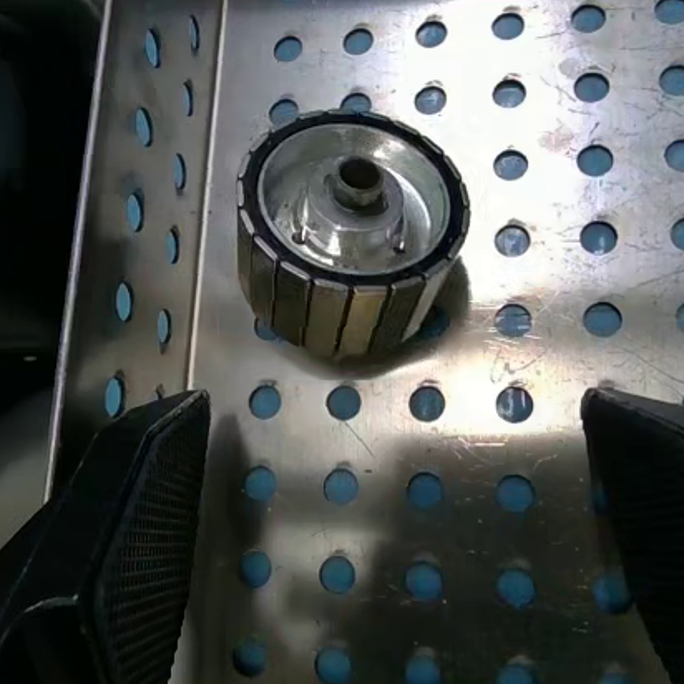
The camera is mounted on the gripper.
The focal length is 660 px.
The distance from the camera to the roller is 10.2cm.
For the roller, the width is 3.7cm.
